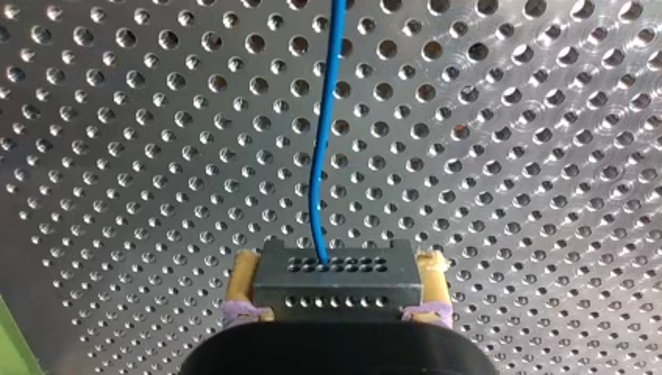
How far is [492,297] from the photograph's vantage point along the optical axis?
1.010 ft

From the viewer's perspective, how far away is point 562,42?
0.206 m

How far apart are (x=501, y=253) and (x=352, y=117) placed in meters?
0.128

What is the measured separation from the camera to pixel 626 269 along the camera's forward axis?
0.282m

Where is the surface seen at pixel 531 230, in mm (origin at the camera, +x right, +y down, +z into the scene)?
(113, 17, 268)

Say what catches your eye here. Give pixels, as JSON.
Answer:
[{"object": "thin blue cable", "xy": [322, 157]}]

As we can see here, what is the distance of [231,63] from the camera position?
0.220m

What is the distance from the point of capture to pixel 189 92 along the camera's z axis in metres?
0.229

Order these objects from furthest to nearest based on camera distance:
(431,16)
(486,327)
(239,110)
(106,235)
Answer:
(486,327) > (106,235) > (239,110) > (431,16)

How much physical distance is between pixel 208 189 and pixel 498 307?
0.198 m

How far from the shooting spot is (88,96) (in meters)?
0.234

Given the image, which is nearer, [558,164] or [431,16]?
[431,16]

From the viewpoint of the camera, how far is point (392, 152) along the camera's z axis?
0.243 m

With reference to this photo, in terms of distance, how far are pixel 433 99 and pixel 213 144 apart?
0.114 meters

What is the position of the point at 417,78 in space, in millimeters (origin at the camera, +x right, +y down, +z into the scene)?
(39, -57, 219)

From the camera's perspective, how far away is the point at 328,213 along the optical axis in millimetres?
269

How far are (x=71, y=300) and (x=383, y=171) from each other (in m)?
0.239

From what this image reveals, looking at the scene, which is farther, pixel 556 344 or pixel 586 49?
pixel 556 344
